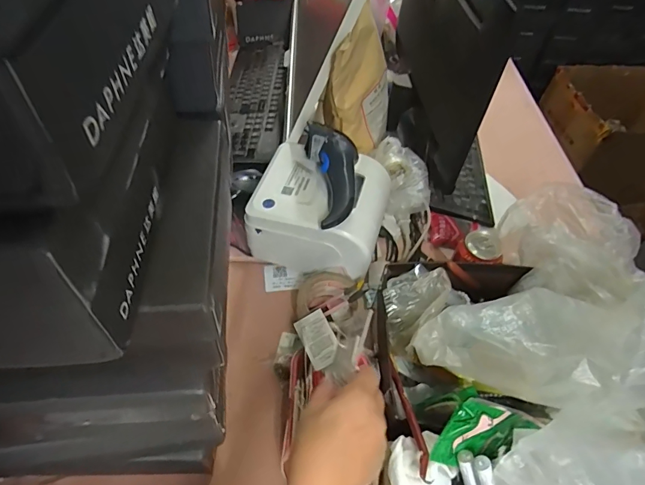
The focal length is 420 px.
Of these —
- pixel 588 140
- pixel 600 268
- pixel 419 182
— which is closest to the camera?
pixel 600 268

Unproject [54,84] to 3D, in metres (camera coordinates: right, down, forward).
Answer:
(-0.070, -0.041, 0.109)

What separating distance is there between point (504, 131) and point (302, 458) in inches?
35.31

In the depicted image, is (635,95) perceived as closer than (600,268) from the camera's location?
No

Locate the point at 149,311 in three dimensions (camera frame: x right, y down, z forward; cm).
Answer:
(-9.1, 3.6, 21.9)

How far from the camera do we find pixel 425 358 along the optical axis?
0.466 metres

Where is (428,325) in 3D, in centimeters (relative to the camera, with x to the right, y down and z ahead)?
(11.9, 9.3, 46.7)

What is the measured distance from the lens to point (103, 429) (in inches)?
12.92

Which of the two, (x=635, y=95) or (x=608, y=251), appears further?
(x=635, y=95)

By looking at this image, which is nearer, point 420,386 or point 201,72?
point 201,72

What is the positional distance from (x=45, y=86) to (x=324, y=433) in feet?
0.950

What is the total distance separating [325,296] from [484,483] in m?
0.333

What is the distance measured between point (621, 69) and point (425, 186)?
141.7 cm

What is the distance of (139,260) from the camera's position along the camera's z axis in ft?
0.699

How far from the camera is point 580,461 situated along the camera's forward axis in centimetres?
35.0

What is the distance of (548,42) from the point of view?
1551mm

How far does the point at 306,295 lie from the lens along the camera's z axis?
2.134 ft

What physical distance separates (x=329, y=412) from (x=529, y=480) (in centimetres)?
18.9

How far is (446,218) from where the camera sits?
742mm

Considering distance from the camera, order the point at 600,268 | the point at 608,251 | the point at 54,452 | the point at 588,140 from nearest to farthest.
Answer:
the point at 54,452 < the point at 600,268 < the point at 608,251 < the point at 588,140

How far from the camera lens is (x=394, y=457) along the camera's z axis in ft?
1.314

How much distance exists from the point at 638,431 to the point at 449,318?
0.201 m

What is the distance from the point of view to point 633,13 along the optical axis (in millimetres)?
1480
